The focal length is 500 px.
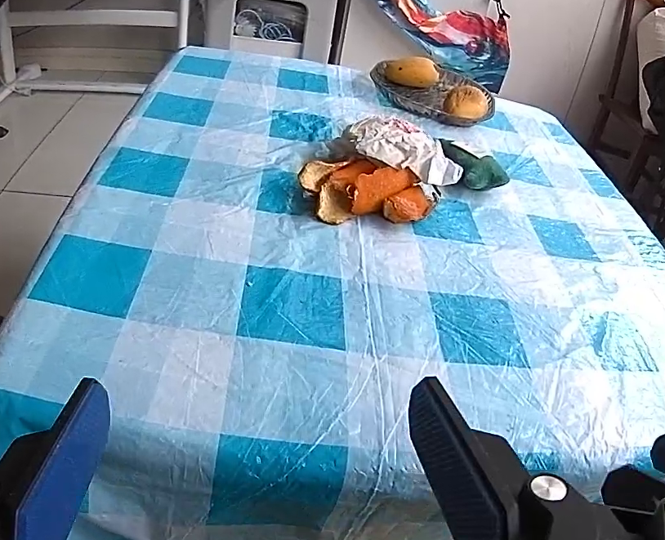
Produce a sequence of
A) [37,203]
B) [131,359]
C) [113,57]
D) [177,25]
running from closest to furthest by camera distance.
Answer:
[131,359] < [37,203] < [177,25] < [113,57]

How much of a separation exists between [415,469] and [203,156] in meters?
0.27

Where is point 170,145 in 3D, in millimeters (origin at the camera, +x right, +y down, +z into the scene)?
(-124, -97, 368)

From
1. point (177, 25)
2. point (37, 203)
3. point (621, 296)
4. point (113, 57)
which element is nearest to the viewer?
point (621, 296)

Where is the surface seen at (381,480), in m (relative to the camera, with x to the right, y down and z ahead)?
(0.023, 0.090, 0.202)

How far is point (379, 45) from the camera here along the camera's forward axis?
132.1 centimetres

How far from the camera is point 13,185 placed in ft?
3.16

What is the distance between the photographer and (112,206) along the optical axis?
29.6cm

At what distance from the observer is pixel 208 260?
27.9cm

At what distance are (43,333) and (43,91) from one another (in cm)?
148.7

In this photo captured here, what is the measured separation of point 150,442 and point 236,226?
156mm

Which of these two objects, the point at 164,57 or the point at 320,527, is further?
the point at 164,57

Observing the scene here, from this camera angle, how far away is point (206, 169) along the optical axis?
0.35 meters

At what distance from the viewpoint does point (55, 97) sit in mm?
1313

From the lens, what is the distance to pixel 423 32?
1.25 meters

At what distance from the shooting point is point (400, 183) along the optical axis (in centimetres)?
35.1

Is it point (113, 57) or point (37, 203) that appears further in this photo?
point (113, 57)

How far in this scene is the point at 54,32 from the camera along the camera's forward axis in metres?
1.35

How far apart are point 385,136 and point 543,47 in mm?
1305

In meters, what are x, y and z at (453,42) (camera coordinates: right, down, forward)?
(0.354, -0.618, 1.270)

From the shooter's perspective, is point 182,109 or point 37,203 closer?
point 182,109

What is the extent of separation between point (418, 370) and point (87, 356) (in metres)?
0.16

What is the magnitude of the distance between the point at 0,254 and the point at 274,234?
0.77 meters
